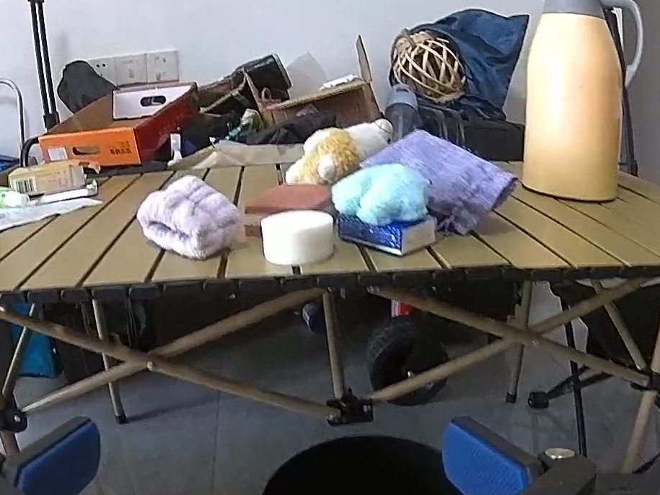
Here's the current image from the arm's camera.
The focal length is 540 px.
If the tall yellow thermos were pushed straight toward the plush toy, which way would it move from the camera's view, left or right?
Answer:
left
If the tall yellow thermos must leave the photo by the nearest side, which way does it travel, right or left?
Answer:
right
